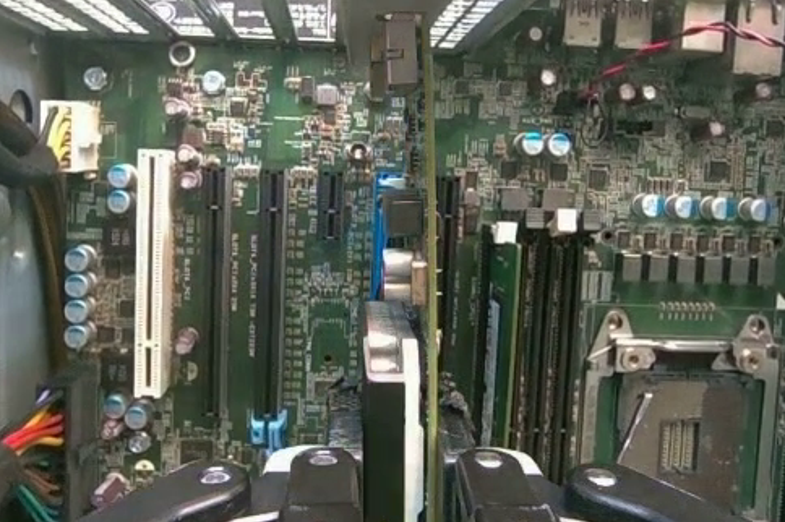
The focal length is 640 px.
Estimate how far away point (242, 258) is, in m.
0.23
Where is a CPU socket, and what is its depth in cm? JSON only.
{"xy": [680, 397], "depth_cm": 24.1}
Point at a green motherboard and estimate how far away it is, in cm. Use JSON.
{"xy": [283, 221], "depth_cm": 22.8}
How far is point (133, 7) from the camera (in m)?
0.18
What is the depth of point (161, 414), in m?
0.23
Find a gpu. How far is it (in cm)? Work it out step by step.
Pixel: (396, 414)
Edges: (361, 444), (421, 442)
Apparent size = sqrt((421 - 361)^2 + (444 - 442)^2) = 60 px
True size: about 1.2 cm
Depth = focal length * true size / apparent size = 640 * 1.2 / 60 = 12.8 cm
